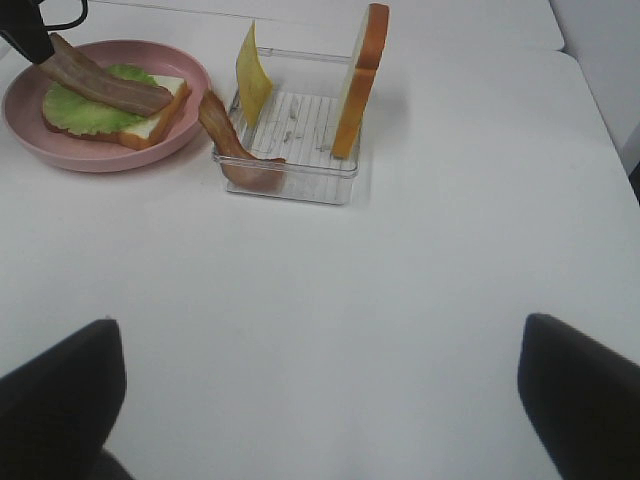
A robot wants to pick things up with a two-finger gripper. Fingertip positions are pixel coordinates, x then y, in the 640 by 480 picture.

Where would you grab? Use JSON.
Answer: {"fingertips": [[243, 200], [274, 156]]}

